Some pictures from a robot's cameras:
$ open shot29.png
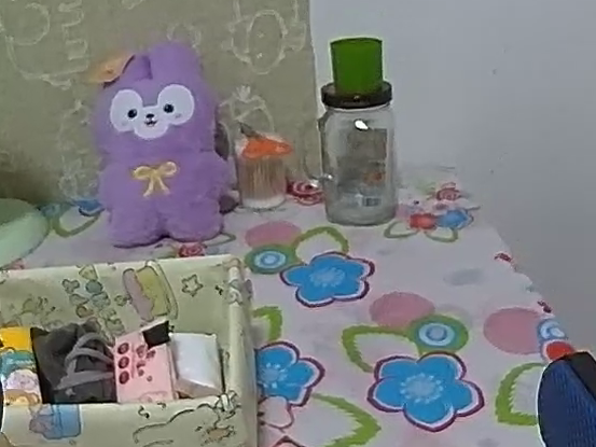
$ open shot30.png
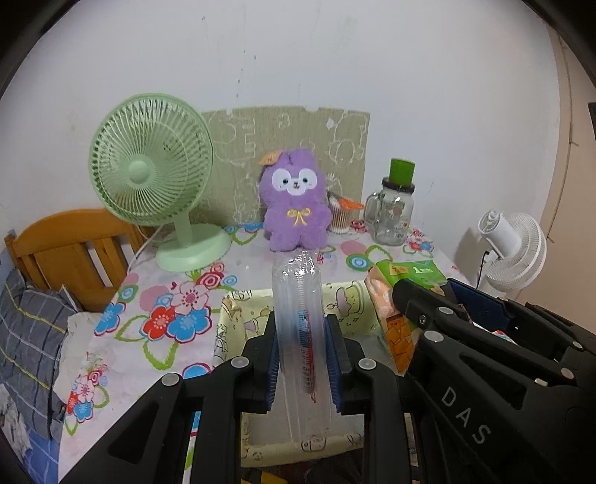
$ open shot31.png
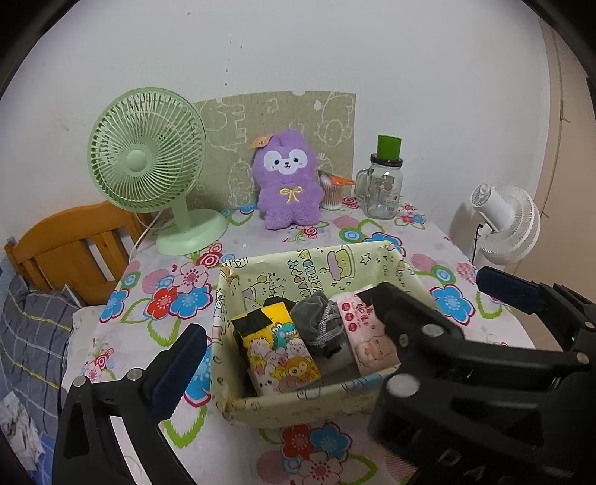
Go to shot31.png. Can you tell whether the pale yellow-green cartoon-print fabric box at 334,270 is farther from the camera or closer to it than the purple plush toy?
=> Closer.
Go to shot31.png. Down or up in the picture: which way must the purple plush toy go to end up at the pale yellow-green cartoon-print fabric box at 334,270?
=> Down.
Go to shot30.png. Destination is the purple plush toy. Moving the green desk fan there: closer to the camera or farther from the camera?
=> Farther.
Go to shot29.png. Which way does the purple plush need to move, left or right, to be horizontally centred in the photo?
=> Right.
